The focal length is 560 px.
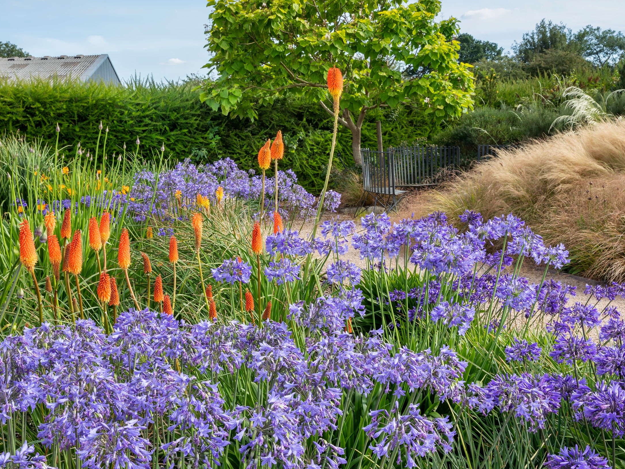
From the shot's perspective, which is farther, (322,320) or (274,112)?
(274,112)

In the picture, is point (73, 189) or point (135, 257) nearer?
point (135, 257)

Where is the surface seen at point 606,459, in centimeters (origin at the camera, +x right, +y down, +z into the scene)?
(69, 53, 134)

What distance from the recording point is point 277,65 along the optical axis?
1022cm

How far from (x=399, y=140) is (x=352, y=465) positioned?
1165cm

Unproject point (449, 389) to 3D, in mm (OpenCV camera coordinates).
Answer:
(340, 382, 1405)

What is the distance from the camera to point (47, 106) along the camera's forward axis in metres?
9.39

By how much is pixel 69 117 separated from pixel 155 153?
1.53 meters

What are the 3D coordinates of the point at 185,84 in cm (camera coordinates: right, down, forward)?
(-260, -306, 1129)

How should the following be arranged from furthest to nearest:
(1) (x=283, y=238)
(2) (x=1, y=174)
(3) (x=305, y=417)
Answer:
(2) (x=1, y=174) > (1) (x=283, y=238) > (3) (x=305, y=417)

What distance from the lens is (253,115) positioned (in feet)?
34.7

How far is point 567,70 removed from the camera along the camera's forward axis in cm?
2461

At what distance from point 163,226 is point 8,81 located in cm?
794

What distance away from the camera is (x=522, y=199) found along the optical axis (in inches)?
290

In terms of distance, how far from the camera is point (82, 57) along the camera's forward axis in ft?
88.9

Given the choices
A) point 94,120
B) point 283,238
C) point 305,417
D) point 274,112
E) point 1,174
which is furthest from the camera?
point 274,112

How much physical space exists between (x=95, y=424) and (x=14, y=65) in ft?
98.6

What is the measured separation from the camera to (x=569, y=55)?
26.3 metres

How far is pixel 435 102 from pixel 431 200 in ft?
9.53

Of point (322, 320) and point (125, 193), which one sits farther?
point (125, 193)

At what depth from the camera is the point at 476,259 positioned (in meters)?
2.60

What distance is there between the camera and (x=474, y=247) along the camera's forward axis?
8.69 feet

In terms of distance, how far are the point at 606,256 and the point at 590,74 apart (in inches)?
645
